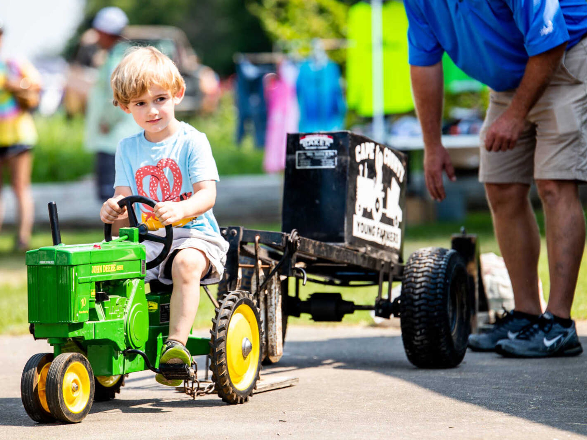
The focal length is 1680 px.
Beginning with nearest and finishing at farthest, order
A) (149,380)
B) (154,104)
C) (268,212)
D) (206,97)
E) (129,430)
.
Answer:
(129,430) < (154,104) < (149,380) < (268,212) < (206,97)

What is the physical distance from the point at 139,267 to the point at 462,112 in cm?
2281

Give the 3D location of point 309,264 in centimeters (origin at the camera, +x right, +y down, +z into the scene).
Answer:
(8, 22, 819)

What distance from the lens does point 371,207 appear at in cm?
813

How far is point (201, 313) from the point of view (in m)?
11.5

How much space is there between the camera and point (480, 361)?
26.6 feet

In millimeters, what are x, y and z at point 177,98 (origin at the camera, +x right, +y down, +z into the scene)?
(-465, -486, 6712)

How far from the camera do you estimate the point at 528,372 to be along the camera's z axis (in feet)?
24.0

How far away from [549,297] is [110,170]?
7.38 meters

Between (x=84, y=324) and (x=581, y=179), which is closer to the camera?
(x=84, y=324)

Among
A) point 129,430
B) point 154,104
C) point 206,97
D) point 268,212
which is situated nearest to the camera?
point 129,430

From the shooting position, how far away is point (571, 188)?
815 cm

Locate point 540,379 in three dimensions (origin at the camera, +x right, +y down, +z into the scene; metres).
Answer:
(1.02, 0.66, 6.95)

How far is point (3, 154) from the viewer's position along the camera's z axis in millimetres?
18290

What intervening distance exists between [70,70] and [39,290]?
149ft

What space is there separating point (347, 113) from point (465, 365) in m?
24.6

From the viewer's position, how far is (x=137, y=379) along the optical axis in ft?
26.0

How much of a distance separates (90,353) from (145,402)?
68 cm

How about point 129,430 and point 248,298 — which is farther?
point 248,298

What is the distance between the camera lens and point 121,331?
19.5 ft

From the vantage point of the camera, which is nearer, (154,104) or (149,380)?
(154,104)

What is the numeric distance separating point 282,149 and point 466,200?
398cm

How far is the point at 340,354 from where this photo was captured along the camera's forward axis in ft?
28.6
